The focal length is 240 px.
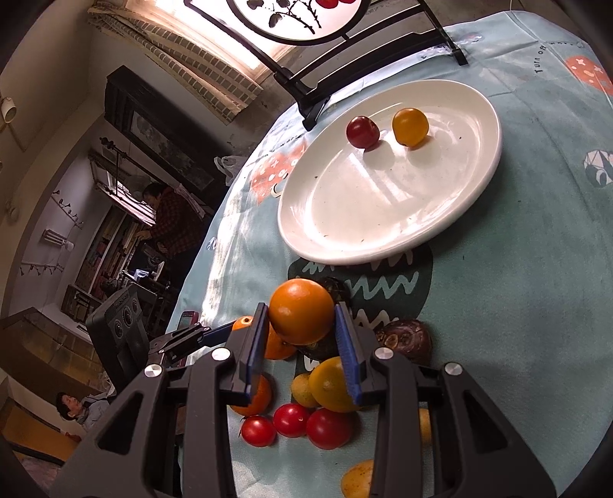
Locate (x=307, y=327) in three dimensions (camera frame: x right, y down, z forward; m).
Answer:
(0.002, 0.037, 0.108)

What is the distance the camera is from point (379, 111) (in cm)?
26.3

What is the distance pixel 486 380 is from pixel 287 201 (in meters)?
0.267

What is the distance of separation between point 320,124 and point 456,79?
0.268 m

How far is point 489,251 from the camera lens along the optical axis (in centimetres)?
11.8

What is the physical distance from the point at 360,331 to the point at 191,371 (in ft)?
0.222

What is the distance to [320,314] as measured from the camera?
0.110 metres

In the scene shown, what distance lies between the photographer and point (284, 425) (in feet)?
0.442

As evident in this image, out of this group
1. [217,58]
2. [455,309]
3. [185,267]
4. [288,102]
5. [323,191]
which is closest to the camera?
[455,309]

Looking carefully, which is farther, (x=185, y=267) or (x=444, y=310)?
(x=185, y=267)

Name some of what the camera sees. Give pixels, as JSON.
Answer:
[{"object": "plate", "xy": [479, 161]}]

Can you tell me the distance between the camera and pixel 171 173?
1.732 m

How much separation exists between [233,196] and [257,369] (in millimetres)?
484

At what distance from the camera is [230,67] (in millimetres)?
888

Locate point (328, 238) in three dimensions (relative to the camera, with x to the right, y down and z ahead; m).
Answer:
(0.024, -0.011, 0.227)

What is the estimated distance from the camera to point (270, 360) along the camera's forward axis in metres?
0.211

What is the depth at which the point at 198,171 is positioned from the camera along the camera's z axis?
161.0 cm

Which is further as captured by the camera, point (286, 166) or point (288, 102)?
point (288, 102)
